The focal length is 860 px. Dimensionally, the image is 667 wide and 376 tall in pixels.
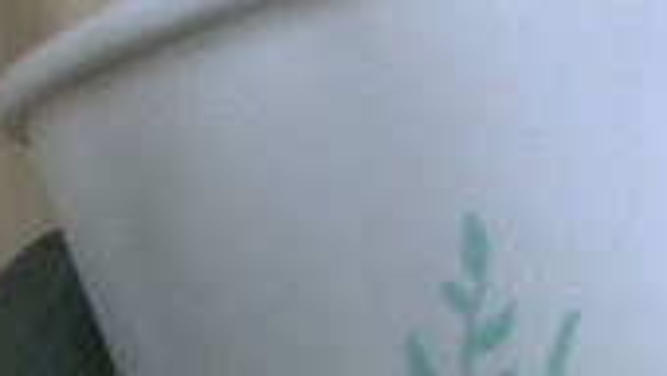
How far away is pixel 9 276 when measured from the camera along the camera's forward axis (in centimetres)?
8.6

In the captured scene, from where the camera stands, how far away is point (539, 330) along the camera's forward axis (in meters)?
0.058

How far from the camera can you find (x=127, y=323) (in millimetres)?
69

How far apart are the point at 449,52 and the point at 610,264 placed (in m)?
0.019

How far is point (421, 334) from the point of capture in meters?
0.058

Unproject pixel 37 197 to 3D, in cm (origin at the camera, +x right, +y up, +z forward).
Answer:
(-6.4, -0.2, 18.4)

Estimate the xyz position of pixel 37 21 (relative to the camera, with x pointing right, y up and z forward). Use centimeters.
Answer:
(-6.9, 3.9, 20.2)

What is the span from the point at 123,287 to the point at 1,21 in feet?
0.502

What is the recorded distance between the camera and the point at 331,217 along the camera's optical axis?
2.26 inches

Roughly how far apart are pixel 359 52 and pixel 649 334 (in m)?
0.029

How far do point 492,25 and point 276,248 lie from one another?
0.068 feet

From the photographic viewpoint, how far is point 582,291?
0.059 metres

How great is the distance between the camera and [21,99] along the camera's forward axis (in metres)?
0.067

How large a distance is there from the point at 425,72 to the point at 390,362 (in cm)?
2.0

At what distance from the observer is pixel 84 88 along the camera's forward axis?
63mm

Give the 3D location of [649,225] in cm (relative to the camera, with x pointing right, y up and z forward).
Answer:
(2.3, -0.3, 6.0)

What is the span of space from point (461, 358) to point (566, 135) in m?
0.017

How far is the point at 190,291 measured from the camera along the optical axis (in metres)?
0.063
